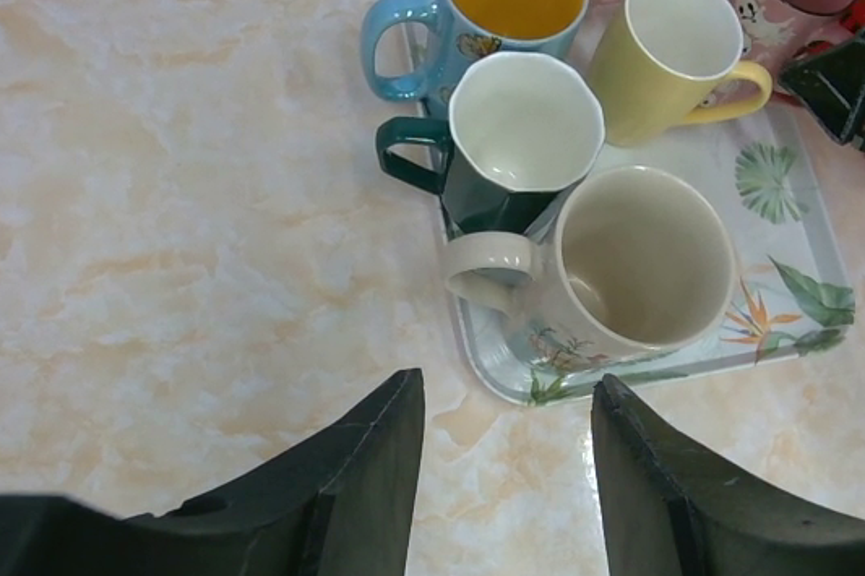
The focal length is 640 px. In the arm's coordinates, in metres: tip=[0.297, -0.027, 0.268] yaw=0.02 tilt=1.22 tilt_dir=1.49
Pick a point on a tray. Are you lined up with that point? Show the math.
Tray: at (792, 309)
Going straight down, the gripper lands at: (407, 477)
Gap right in the picture ≈ 0.285 m
Gap up in the picture ≈ 0.128 m
Picture right, in the arm's axes = (cos(yaw), sin(yaw)) = (cos(0.02), sin(0.02)) = (1.000, 0.020)
Picture up, in the arm's axes = (-sin(yaw), cos(yaw)) = (-0.020, 1.000)
Move = gap right · picture right + gap up · picture up = 0.285 · (1.000, 0.020) + 0.128 · (-0.020, 1.000) = (0.282, 0.134) m
New position = tip + move = (0.297, -0.027) + (0.282, 0.134) = (0.579, 0.107) m
Distance to move = √(0.282² + 0.134²) = 0.312 m
Lined up (within 0.02 m)? 0.312 ≥ 0.02, so no
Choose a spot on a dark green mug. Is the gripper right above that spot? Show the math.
Dark green mug: at (521, 133)
Going straight down, the gripper lands at: (407, 477)
Gap right in the picture ≈ 0.046 m
Gap up in the picture ≈ 0.180 m
Picture right, in the arm's axes = (cos(yaw), sin(yaw)) = (cos(0.02), sin(0.02)) = (1.000, 0.020)
Picture up, in the arm's axes = (-sin(yaw), cos(yaw)) = (-0.020, 1.000)
Move = gap right · picture right + gap up · picture up = 0.046 · (1.000, 0.020) + 0.180 · (-0.020, 1.000) = (0.042, 0.181) m
New position = tip + move = (0.297, -0.027) + (0.042, 0.181) = (0.339, 0.154) m
Distance to move = √(0.042² + 0.181²) = 0.186 m
Lined up (within 0.02 m)? 0.186 ≥ 0.02, so no
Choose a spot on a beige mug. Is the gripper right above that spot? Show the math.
Beige mug: at (627, 263)
Going straight down, the gripper lands at: (407, 477)
Gap right in the picture ≈ 0.117 m
Gap up in the picture ≈ 0.120 m
Picture right, in the arm's axes = (cos(yaw), sin(yaw)) = (cos(0.02), sin(0.02)) = (1.000, 0.020)
Picture up, in the arm's axes = (-sin(yaw), cos(yaw)) = (-0.020, 1.000)
Move = gap right · picture right + gap up · picture up = 0.117 · (1.000, 0.020) + 0.120 · (-0.020, 1.000) = (0.115, 0.122) m
New position = tip + move = (0.297, -0.027) + (0.115, 0.122) = (0.412, 0.095) m
Distance to move = √(0.115² + 0.122²) = 0.168 m
Lined up (within 0.02 m)? 0.168 ≥ 0.02, so no
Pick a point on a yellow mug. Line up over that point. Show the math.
Yellow mug: at (671, 47)
Going straight down, the gripper lands at: (407, 477)
Gap right in the picture ≈ 0.153 m
Gap up in the picture ≈ 0.273 m
Picture right, in the arm's axes = (cos(yaw), sin(yaw)) = (cos(0.02), sin(0.02)) = (1.000, 0.020)
Picture up, in the arm's axes = (-sin(yaw), cos(yaw)) = (-0.020, 1.000)
Move = gap right · picture right + gap up · picture up = 0.153 · (1.000, 0.020) + 0.273 · (-0.020, 1.000) = (0.148, 0.276) m
New position = tip + move = (0.297, -0.027) + (0.148, 0.276) = (0.445, 0.249) m
Distance to move = √(0.148² + 0.276²) = 0.313 m
Lined up before the move (within 0.02 m)? 0.313 ≥ 0.02, so no
